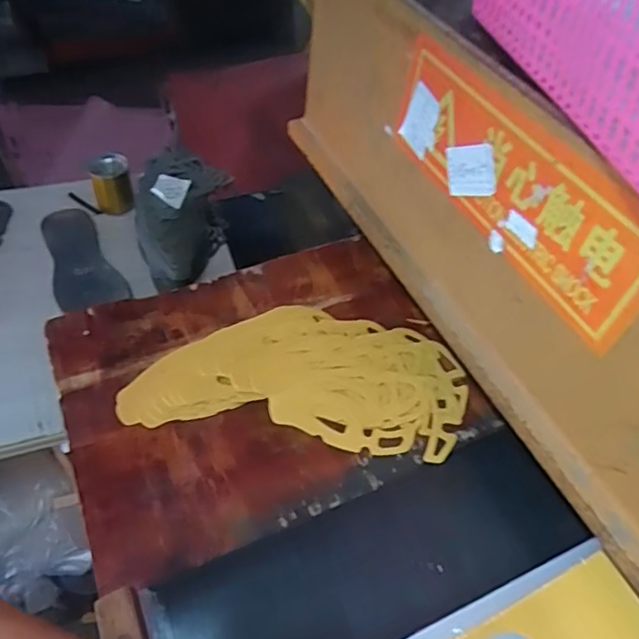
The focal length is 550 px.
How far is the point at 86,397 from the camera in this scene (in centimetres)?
66.2

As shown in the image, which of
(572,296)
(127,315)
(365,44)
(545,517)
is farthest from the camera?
(127,315)

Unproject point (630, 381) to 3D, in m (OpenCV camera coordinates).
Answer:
(0.260, 0.051, 0.463)

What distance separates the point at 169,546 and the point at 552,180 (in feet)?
1.64

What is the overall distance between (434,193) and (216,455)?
15.21 inches

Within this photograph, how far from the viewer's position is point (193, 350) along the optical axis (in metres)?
0.70

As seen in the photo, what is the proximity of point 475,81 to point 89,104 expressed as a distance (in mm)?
1937

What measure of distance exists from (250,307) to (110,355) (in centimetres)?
18.9

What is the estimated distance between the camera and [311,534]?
0.57 m

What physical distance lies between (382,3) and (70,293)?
65.5 centimetres

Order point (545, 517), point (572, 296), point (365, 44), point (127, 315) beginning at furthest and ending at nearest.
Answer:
point (127, 315) > point (365, 44) > point (545, 517) > point (572, 296)

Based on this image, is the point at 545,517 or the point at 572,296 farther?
the point at 545,517

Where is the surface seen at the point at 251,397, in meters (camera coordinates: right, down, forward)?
(-0.079, 0.091, 0.645)

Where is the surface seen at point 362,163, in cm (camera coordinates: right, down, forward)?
(5.8, -20.7, 73.6)

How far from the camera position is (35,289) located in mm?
932

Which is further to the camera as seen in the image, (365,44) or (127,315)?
(127,315)

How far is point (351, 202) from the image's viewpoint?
0.80 metres

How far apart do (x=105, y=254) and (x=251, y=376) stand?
18.50 inches

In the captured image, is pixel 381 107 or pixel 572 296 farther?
pixel 381 107

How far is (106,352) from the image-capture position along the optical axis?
0.70 metres

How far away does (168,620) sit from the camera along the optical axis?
0.51 metres

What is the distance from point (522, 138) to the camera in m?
0.49

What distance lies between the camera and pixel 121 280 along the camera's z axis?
0.94 meters
